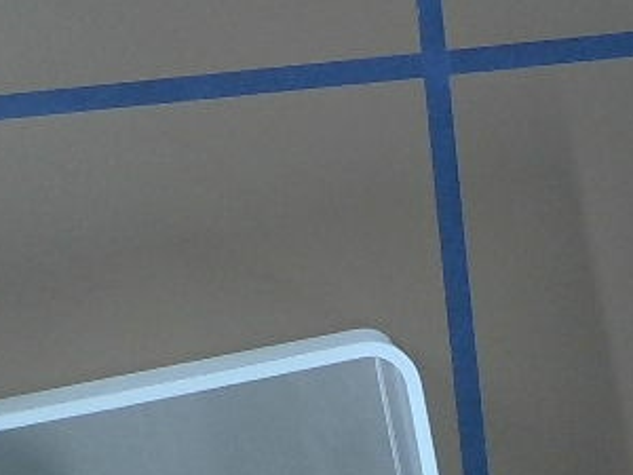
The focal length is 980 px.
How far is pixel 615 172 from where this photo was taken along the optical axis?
0.378m

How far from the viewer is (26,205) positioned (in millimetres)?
398

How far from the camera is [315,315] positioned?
1.283 feet

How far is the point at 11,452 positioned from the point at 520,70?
9.82 inches

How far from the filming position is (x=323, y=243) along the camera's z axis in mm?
389

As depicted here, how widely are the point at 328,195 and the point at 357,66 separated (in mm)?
52

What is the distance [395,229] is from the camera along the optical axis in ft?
1.268

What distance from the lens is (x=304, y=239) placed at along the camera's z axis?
390 millimetres

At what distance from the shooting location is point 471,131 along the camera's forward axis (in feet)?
1.252

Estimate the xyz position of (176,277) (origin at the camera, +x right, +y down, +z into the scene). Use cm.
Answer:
(-5.5, 1.5, 39.5)

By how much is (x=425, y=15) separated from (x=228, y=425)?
178 millimetres

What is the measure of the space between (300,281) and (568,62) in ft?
0.448

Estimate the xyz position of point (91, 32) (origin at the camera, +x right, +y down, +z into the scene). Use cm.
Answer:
(-9.0, -8.2, 39.2)

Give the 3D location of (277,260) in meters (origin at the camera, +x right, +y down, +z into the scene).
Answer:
(-0.015, 0.009, 0.391)

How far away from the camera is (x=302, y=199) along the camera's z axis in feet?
1.276

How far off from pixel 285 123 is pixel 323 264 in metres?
0.058

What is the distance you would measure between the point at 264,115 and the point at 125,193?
6.3 cm

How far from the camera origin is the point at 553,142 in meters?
0.379
